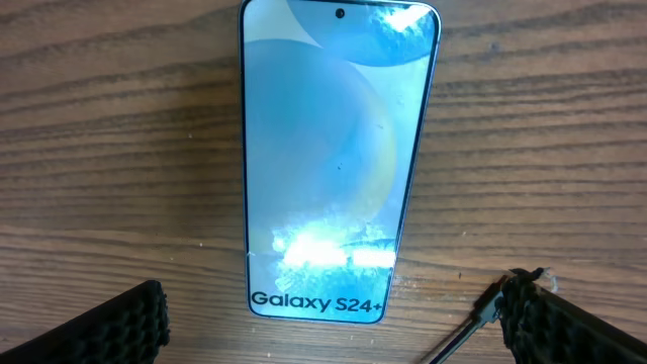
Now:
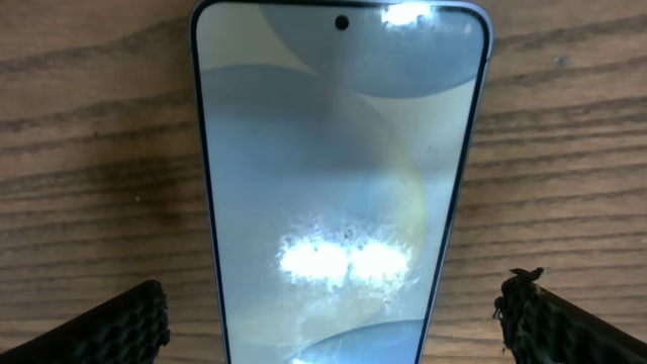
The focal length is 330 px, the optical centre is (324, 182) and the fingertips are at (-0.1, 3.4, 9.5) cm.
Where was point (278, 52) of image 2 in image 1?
[297, 31]
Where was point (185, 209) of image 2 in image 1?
[224, 146]
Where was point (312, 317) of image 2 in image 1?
[313, 234]
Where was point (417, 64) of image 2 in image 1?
[390, 43]
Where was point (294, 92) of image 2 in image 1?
[307, 60]
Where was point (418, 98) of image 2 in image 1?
[390, 67]
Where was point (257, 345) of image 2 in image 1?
[270, 256]
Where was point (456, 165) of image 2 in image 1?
[418, 118]
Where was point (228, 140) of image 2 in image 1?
[261, 96]
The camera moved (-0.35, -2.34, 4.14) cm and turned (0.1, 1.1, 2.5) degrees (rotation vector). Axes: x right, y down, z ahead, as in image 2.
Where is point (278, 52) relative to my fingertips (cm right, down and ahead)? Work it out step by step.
Match in image 1: (297, 31)
Lens distortion: small
Corrected for the turn = (297, 31) rotated by (-0.1, -1.1, -2.5) degrees = (284, 33)
Shift in y = 33 − 52 = -19 px
Pixels from centre = 33 − 182 = -149 px
Depth = (focal length × move down − pixels from centre × move ahead) ÷ shift = (330 × (-2.34) − (-149) × 4.14) ÷ (-19) = (-772.2 − (-616.86)) ÷ (-19) = -155.34 ÷ (-19) = 8.2 cm
Right of the camera = (x − centre x) × depth ÷ focal length = (278 − 324) × 8.2 ÷ 330 = -1.1 cm
Down from the camera = (y − centre y) × depth ÷ focal length = (52 − 182) × 8.2 ÷ 330 = -3.2 cm
From the fingertips = (right, down, depth) − fingertips = (-1.1, -3.2, 8.2) − (-0.1, 3.4, 9.5) = (-1.0, -6.6, -1.3) cm
Between the fingers? no
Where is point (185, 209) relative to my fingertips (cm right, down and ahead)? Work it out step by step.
Match in image 1: (224, 146)
Lens distortion: small
Corrected for the turn = (224, 146) rotated by (-0.1, -1.1, -2.5) degrees = (216, 151)
Shift in y = 151 − 209 = -58 px
Pixels from centre = 151 − 182 = -31 px
Depth = (focal length × move down − pixels from centre × move ahead) ÷ shift = (330 × (-2.34) − (-31) × 4.14) ÷ (-58) = (-772.2 − (-128.34)) ÷ (-58) = -643.86 ÷ (-58) = 11.1 cm
Right of the camera = (x − centre x) × depth ÷ focal length = (185 − 324) × 11.1 ÷ 330 = -4.7 cm
Down from the camera = (y − centre y) × depth ÷ focal length = (209 − 182) × 11.1 ÷ 330 = 0.9 cm
From the fingertips = (right, down, depth) − fingertips = (-4.7, 0.9, 11.1) − (-0.1, 3.4, 9.5) = (-4.6, -2.5, 1.6) cm
Between the fingers? no
